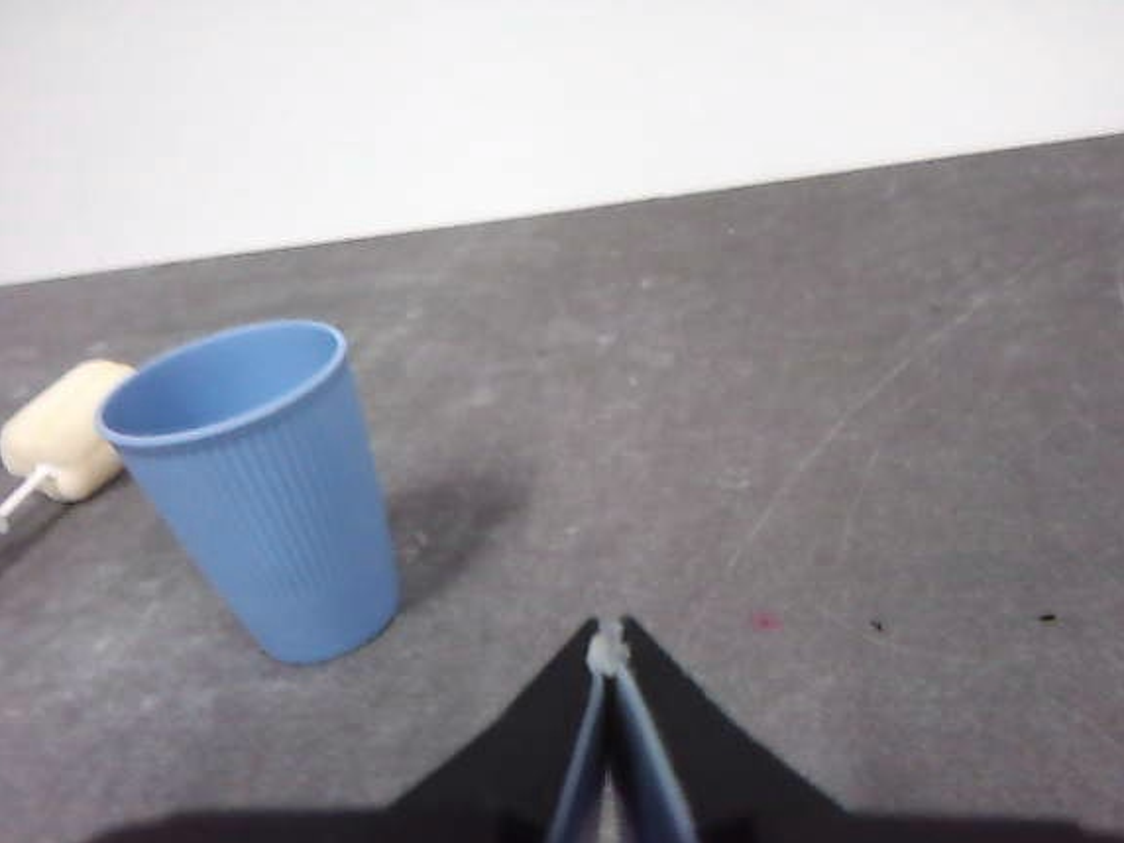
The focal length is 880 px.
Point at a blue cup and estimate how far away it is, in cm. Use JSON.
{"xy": [238, 431], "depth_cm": 26.0}
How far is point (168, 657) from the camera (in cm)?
34.6
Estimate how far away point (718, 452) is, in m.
0.40
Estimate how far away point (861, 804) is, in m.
0.24
